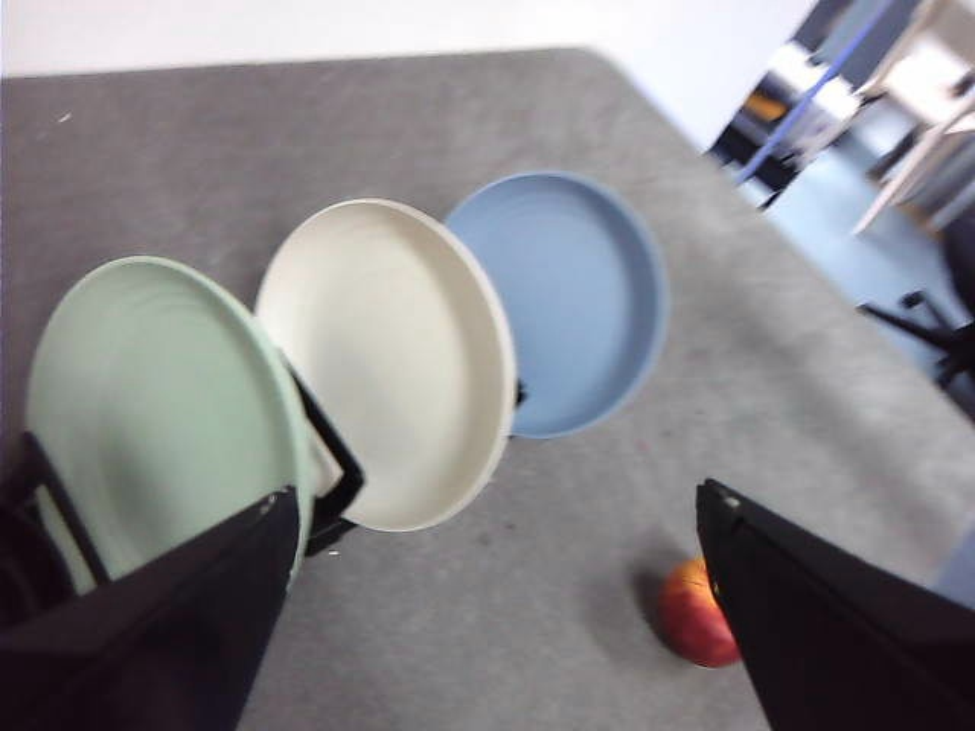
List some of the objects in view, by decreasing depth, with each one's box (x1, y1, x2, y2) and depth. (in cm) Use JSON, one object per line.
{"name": "blue plate", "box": [446, 172, 669, 439], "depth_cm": 52.2}
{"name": "red apple", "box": [658, 557, 740, 667], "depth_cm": 48.0}
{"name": "white plate", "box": [256, 200, 515, 531], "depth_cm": 44.1}
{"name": "white plate", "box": [26, 257, 315, 591], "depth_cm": 37.4}

